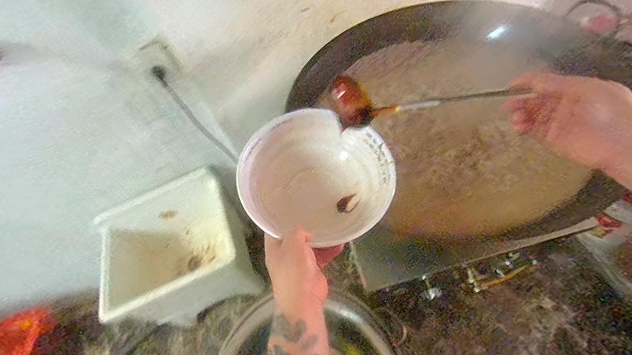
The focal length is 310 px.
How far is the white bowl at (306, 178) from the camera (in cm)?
45.6
